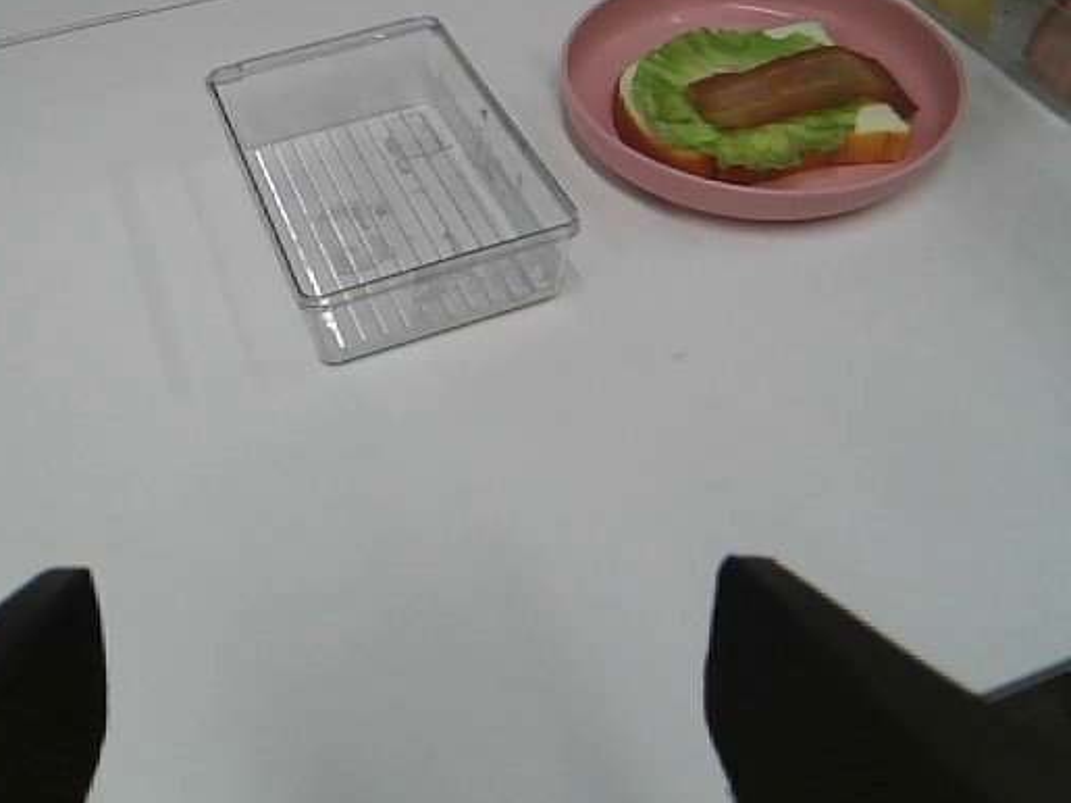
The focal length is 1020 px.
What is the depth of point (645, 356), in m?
0.468
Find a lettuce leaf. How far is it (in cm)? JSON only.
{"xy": [699, 55], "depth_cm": 57.1}
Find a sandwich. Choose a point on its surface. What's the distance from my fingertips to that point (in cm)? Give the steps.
Where the fingertips would meet: pixel (401, 634), depth ~ 12.1 cm
Sandwich: pixel (772, 102), depth ~ 53.2 cm
Forward = object depth - fingertip depth = 53.2 - 12.1 = 41.1 cm
Right of the fingertips ~ 19.1 cm
Down from the fingertips ~ -16.6 cm
Distance = sqrt(forward**2 + right**2 + down**2) = sqrt(41.1**2 + 19.1**2 + (-16.6)**2) = 48.3 cm
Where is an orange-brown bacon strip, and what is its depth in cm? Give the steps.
Pixel: (828, 75)
Edge pixels: (685, 93), (894, 80)
Apparent size = sqrt((894 - 685)**2 + (93 - 80)**2) = 209 px
Actual size ~ 11.1 cm
Depth = focal length * actual size / apparent size = 1020 * 11.1 / 209 = 54.2 cm
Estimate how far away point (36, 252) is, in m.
0.535
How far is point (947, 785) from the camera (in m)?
0.074
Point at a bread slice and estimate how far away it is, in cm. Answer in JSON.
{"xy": [878, 140], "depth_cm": 52.7}
